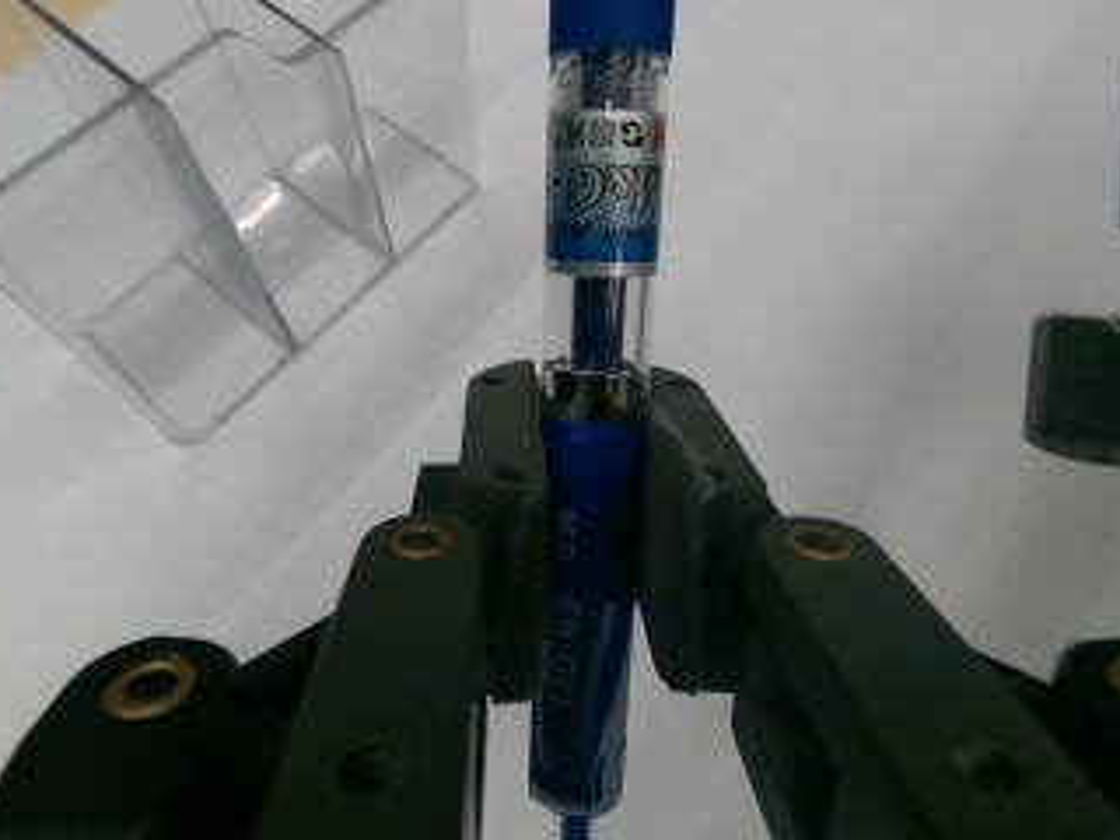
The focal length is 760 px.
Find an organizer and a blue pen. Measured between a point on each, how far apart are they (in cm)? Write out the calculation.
Organizer: at (187, 162), depth ≈ 15.3 cm
Blue pen: at (603, 92), depth ≈ 8.6 cm
Gap in the image plane ≈ 7.9 cm
Depth gap = 15.3 − 8.6 = 6.7 cm
Distance = √(gap in the image plane² + depth gap²) = √(7.9² + 6.7²) = 10.4 cm
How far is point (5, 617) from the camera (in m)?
0.198
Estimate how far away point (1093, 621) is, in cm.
19.6
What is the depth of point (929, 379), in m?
0.225
